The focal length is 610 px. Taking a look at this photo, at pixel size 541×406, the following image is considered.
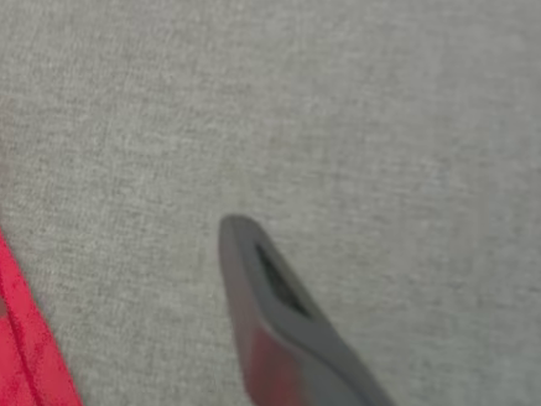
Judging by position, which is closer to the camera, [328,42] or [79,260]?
[79,260]

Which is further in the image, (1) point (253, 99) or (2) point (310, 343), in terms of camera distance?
(1) point (253, 99)

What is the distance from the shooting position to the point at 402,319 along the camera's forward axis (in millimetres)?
180

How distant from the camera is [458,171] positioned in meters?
0.202

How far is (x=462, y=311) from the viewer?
18.5 centimetres

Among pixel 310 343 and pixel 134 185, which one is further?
pixel 134 185

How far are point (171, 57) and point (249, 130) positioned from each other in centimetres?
3.7

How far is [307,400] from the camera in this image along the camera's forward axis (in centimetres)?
8.0

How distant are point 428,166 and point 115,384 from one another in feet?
0.371

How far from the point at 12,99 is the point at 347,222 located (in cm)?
10.9

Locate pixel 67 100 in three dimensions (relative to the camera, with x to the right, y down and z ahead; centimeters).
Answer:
(-6.3, -3.3, 18.4)

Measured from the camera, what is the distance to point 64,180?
0.569 feet

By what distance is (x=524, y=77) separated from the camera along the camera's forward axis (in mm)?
223

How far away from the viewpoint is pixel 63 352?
0.506 ft

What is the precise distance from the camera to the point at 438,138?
20.6 centimetres

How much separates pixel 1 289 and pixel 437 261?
12.2 cm

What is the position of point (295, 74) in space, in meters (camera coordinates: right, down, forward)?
(0.007, -0.042, 0.206)

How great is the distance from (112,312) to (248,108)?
0.257 feet

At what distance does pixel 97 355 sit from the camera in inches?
6.15

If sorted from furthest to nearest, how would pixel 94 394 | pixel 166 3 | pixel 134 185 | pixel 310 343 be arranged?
pixel 166 3
pixel 134 185
pixel 94 394
pixel 310 343

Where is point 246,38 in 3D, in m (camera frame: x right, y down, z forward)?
(-0.008, -0.055, 0.208)

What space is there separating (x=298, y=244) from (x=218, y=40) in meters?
0.075

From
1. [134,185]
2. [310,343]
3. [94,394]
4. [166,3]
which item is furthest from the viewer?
[166,3]
